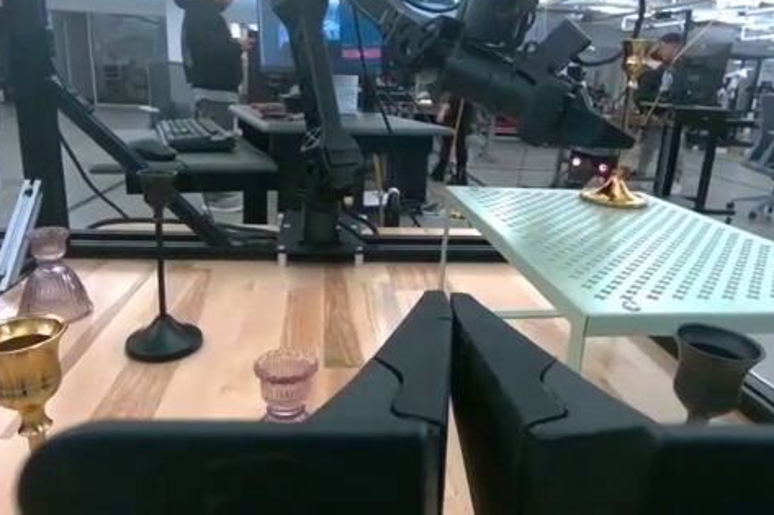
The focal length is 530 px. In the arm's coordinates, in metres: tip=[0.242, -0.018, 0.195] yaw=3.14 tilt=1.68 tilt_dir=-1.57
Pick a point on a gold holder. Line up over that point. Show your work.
Gold holder: at (13, 345)
Going straight down, the gripper lands: below the picture
Offset right in the picture ≈ -0.163 m
Offset up in the picture ≈ 0.093 m
Picture right, in the arm's axes = (cos(yaw), sin(yaw)) = (cos(3.14), sin(3.14)) = (-1.000, 0.002)
Picture up, in the arm's axes = (-sin(yaw), cos(yaw)) = (-0.002, -1.000)
Move = offset right × picture right + offset up × picture up = -0.163 × (-1.000, 0.002) + 0.093 × (-0.002, -1.000) = (0.163, -0.093) m
Goal = tip + move = (0.242, -0.018) + (0.163, -0.093) = (0.405, -0.111) m
Length of the move = √(0.163² + (-0.093)²) = 0.188 m
Already lined up (within 0.02 m)? 0.188 ≥ 0.02, so no
